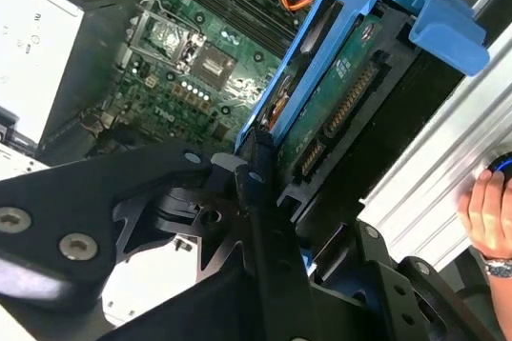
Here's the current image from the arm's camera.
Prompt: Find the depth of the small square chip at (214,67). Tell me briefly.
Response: About 17 in.

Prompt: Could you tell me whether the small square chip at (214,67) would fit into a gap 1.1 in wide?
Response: No

